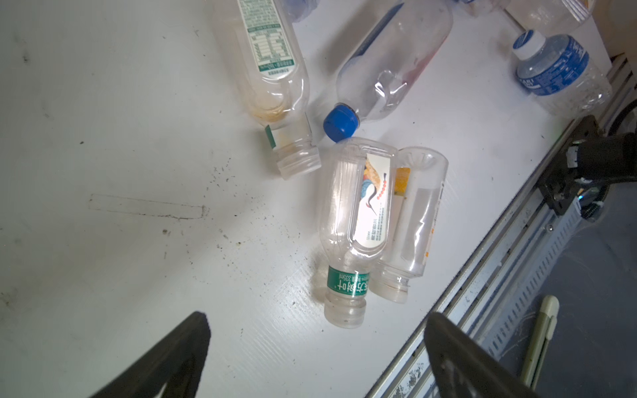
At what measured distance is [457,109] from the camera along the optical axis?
31.0 cm

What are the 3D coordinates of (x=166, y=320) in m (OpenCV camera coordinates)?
(-0.131, 0.100, 0.193)

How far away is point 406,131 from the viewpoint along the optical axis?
0.924ft

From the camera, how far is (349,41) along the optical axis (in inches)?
10.17

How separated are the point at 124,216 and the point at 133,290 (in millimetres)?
59

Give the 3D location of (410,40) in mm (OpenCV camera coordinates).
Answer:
(89, -140, 212)

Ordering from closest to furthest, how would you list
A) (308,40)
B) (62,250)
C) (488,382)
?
1. (488,382)
2. (62,250)
3. (308,40)

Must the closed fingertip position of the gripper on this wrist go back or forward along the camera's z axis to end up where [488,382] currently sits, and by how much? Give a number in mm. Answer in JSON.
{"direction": "back", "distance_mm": 34}

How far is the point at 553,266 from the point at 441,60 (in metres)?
0.352

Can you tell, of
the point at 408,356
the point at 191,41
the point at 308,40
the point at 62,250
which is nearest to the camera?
the point at 62,250

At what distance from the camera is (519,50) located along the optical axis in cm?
31.6

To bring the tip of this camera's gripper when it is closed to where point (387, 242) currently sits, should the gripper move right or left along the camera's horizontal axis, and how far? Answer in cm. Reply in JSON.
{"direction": "right", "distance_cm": 6.4}

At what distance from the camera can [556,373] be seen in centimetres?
33.4

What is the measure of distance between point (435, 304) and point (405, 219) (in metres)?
0.152

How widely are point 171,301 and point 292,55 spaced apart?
0.725ft

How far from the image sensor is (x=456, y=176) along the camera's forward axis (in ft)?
1.000

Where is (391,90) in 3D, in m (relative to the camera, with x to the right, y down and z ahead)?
(0.069, -0.094, 0.208)

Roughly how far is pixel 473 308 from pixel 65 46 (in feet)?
1.647

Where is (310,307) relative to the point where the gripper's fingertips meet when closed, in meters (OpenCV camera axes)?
(-0.008, 0.057, 0.138)

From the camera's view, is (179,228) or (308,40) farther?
(308,40)

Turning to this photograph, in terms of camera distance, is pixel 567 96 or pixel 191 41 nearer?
pixel 191 41

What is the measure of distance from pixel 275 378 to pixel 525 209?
416 mm

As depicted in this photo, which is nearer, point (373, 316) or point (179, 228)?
point (179, 228)

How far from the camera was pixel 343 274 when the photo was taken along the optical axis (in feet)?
0.660

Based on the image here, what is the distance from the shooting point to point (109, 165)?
185 millimetres

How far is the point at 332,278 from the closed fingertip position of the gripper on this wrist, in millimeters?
115

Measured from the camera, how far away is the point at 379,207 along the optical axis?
0.196 metres
